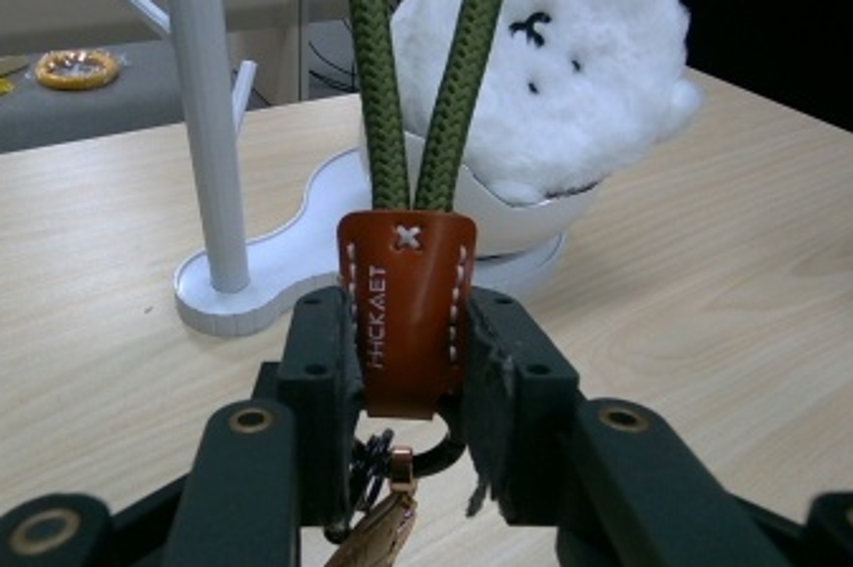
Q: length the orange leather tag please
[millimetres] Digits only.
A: 38
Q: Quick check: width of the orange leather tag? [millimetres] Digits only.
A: 21
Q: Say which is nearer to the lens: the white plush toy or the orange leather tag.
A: orange leather tag
